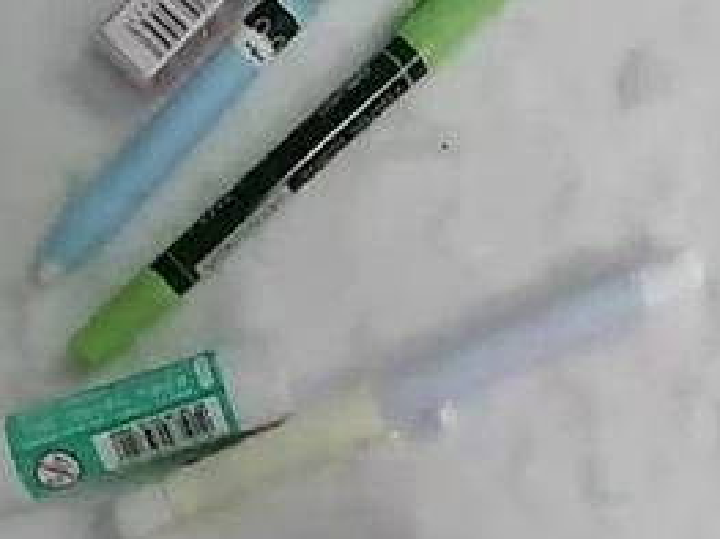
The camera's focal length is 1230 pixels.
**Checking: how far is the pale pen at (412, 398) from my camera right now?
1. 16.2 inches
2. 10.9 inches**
2

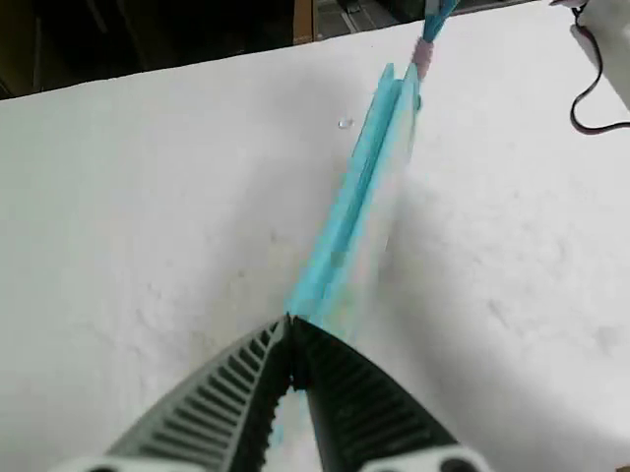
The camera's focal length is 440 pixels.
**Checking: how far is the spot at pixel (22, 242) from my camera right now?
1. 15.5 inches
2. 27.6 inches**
1

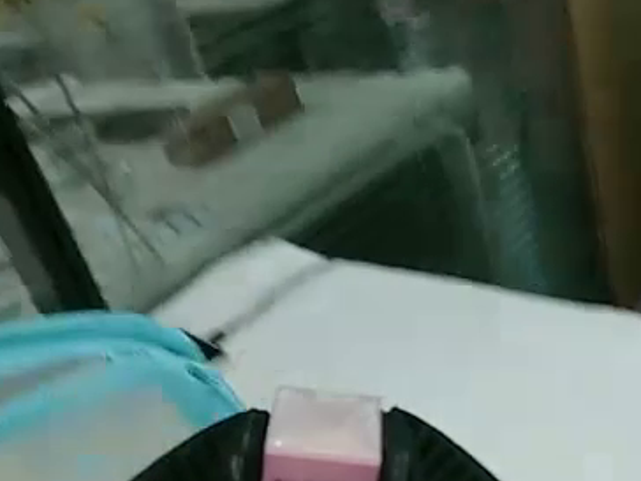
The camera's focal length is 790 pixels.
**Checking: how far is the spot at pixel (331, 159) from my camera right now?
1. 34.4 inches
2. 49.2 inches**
1

